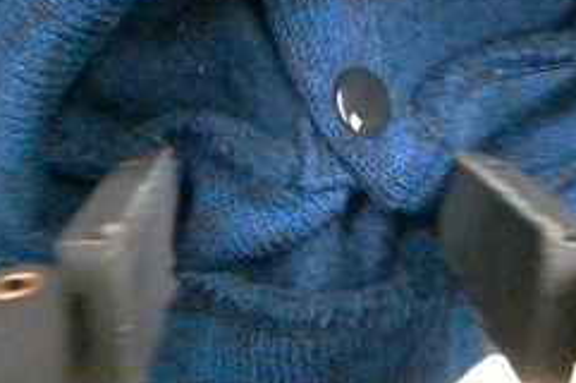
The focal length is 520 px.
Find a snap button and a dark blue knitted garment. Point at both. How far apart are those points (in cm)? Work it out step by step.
Snap button: pixel (362, 99), depth: about 9.1 cm
Dark blue knitted garment: pixel (259, 22), depth: about 9.3 cm
Gap in the image plane: about 2.3 cm
Depth gap = 9.3 - 9.1 = 0.2 cm
Distance = sqrt(gap in the image plane^2 + depth gap^2) = sqrt(2.3^2 + 0.2^2) = 2.3 cm
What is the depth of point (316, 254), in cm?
9.6
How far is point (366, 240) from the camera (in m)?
0.097
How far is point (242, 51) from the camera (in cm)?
9.4
